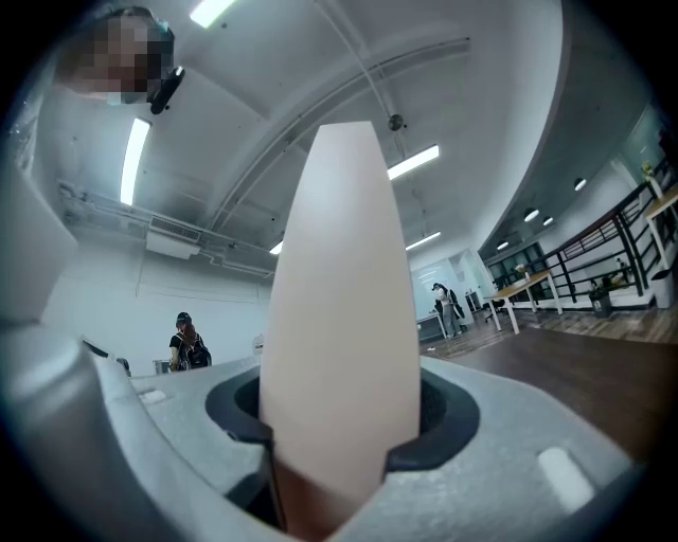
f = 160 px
- How far back from the lens is the point at [394, 148]?
- Looks like 2.42 m.
- Camera distance of the point at [453, 326]?
- It's about 3.73 m away.
- For the point at [252, 322] and the point at [218, 338], which is farther from the camera?
- The point at [252, 322] is more distant.
- Please tell me the depth of the point at [217, 234] as seen from the camera.
- About 2.45 m.
- Say whether the point at [267, 241] sits closer to the lens than the point at [417, 248] does. (Y/N)
- Y.
- How far is the point at [453, 326] located from the point at [218, 338]?
- roughly 5.70 m
